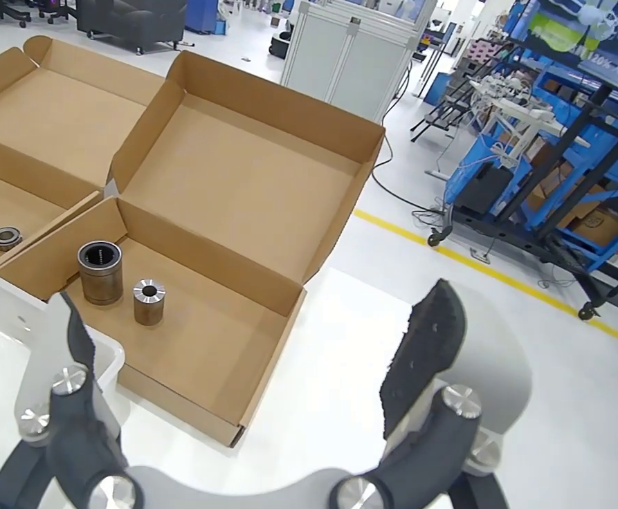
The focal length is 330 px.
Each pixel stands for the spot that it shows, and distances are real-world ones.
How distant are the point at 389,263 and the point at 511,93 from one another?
129.7 centimetres

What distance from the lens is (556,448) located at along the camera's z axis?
4.085 ft

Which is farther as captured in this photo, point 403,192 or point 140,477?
point 403,192

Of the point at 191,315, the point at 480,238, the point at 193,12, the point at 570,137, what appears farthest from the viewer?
the point at 193,12

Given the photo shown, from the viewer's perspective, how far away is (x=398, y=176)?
2.664 m

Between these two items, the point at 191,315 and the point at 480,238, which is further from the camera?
the point at 480,238

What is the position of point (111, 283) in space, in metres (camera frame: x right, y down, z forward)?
(-0.244, 0.034, 0.373)

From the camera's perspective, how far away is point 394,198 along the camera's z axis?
233.3 centimetres

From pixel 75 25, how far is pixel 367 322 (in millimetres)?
4200

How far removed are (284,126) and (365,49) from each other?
2.562m

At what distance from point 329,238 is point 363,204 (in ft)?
5.719

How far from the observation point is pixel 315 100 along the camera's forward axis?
1.518ft

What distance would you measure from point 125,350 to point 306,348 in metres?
0.237

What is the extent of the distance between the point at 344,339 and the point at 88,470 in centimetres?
45.7

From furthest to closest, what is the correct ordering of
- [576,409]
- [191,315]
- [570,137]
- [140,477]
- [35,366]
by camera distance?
[570,137] → [576,409] → [191,315] → [35,366] → [140,477]

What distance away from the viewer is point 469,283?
187.3 cm

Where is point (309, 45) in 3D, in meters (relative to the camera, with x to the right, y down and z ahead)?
(-0.002, -1.645, 2.677)

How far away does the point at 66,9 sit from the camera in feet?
9.650

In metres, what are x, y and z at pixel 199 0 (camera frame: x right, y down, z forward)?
(-1.245, -2.939, 3.702)

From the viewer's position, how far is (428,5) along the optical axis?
7.898 ft

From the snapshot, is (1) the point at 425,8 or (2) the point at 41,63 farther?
(1) the point at 425,8

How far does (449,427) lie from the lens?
74 mm

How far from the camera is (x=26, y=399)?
0.068 metres
